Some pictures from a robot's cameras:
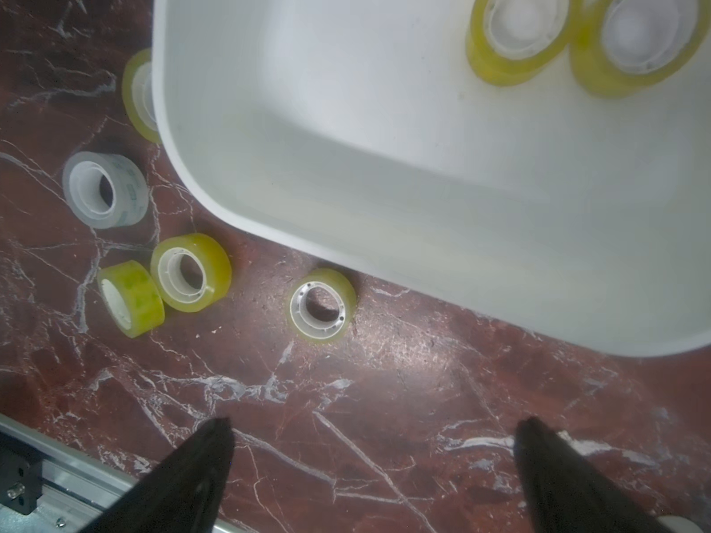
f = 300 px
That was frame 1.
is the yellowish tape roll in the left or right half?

left

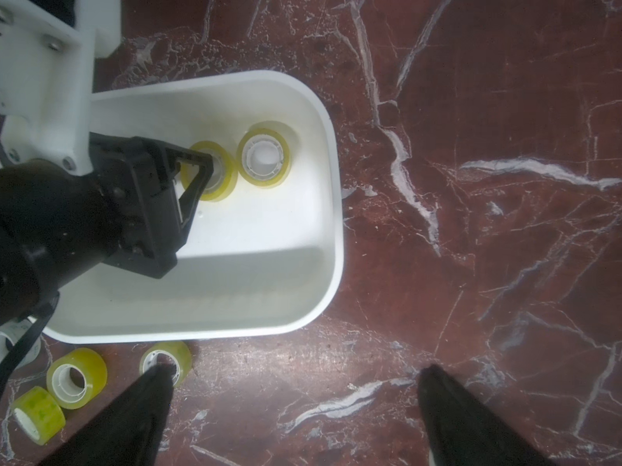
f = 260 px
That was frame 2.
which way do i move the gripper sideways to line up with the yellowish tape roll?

left

